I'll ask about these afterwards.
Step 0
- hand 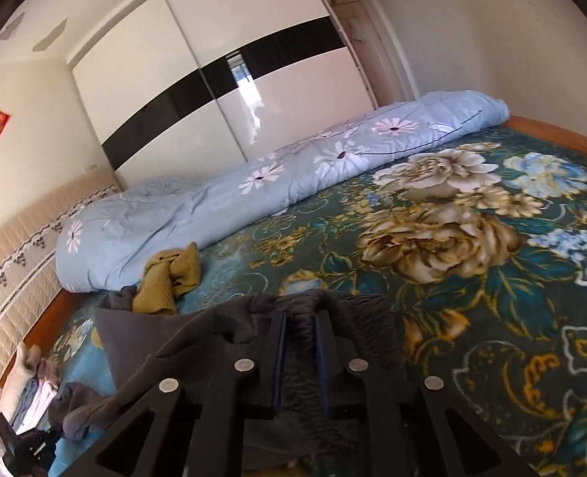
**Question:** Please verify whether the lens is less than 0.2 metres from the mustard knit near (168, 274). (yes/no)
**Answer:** No

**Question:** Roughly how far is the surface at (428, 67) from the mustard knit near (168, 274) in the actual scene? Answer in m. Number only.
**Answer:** 3.238

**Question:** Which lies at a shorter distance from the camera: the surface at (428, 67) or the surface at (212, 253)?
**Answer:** surface at (212, 253)

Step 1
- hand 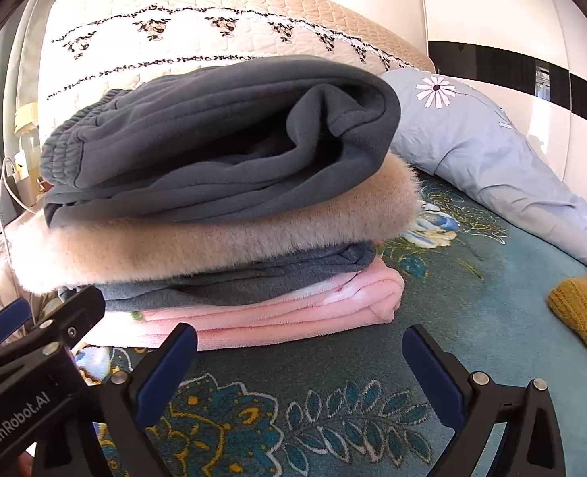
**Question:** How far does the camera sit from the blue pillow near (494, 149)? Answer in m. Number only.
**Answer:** 0.434

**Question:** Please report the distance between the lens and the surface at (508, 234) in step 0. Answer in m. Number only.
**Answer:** 0.224

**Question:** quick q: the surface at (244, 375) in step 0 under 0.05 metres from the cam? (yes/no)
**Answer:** No

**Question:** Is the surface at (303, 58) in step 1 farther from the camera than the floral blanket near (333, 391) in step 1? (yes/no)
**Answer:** No

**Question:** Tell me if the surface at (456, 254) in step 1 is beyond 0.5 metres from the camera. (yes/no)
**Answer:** No

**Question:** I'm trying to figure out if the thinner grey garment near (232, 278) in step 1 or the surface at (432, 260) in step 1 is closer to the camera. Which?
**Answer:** thinner grey garment near (232, 278) in step 1

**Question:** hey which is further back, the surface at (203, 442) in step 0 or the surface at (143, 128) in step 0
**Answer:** surface at (143, 128) in step 0

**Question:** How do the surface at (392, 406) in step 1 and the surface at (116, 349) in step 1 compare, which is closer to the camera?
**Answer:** surface at (392, 406) in step 1

